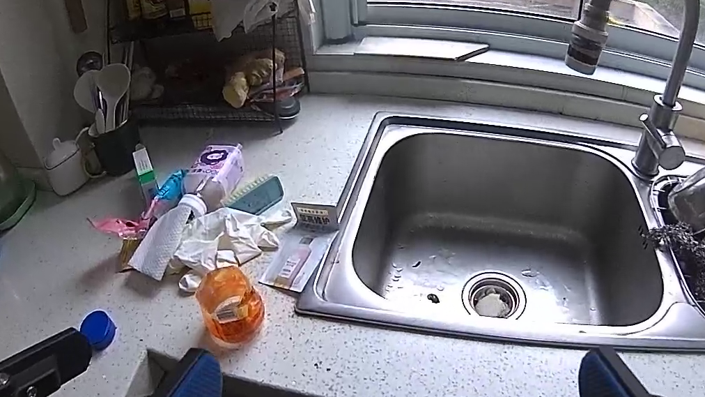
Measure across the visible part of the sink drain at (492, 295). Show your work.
Real span ≈ 10.6 cm
Endpoints: (462, 295), (524, 295)
Apparent span = 524 - 462 = 62 px
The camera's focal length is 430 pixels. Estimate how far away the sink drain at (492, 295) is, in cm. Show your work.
Depth = focal length * real span / apparent span = 430 * 10.6 / 62 = 73.5 cm
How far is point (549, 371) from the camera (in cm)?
37.5
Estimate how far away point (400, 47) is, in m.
0.731
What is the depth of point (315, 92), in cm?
78.6
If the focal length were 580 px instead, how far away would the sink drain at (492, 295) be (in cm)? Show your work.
Depth = focal length * real span / apparent span = 580 * 10.6 / 62 = 99.2 cm
